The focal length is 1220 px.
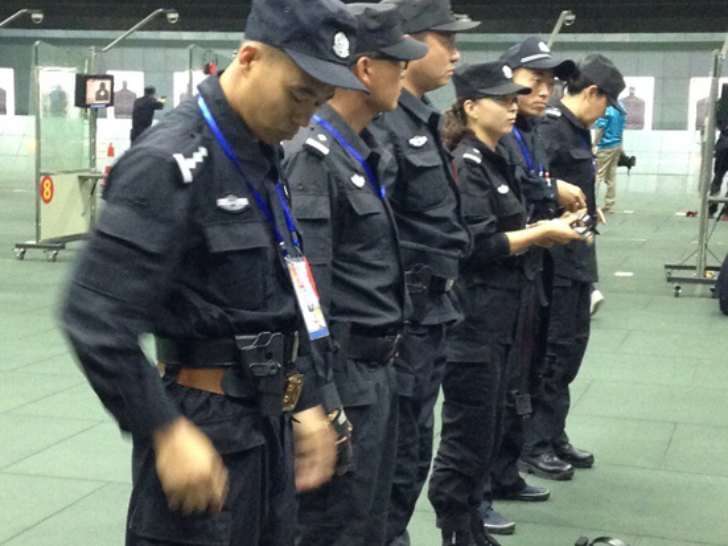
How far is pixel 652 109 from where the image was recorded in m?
22.3

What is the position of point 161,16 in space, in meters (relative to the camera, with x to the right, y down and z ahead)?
(-2.34, -2.96, 14.10)

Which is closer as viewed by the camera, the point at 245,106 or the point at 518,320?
the point at 245,106

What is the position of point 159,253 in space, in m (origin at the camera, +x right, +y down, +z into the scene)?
(-0.35, -0.03, 2.06)

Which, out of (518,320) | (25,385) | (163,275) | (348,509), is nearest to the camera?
(163,275)

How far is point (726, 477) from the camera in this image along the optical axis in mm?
5454

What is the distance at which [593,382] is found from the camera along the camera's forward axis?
24.0 feet

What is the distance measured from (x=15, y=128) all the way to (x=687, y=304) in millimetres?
17453

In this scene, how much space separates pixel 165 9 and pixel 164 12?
0.55ft

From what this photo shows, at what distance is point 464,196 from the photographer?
14.1ft

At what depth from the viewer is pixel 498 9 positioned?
39.4ft

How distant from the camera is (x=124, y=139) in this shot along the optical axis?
81.0ft

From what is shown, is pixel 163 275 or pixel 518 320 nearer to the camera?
pixel 163 275

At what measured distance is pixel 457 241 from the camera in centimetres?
368

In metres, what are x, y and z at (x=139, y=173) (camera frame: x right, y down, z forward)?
(-0.38, -0.17, 2.08)

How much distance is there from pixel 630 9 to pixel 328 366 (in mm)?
9994

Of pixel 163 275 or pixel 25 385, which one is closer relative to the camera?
pixel 163 275

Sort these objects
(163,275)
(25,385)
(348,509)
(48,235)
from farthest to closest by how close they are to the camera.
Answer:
(48,235)
(25,385)
(348,509)
(163,275)

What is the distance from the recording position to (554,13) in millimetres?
12043

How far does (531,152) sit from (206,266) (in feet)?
9.27

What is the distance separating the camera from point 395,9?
3.28m

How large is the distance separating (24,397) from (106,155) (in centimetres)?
1653

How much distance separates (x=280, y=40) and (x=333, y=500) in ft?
4.36
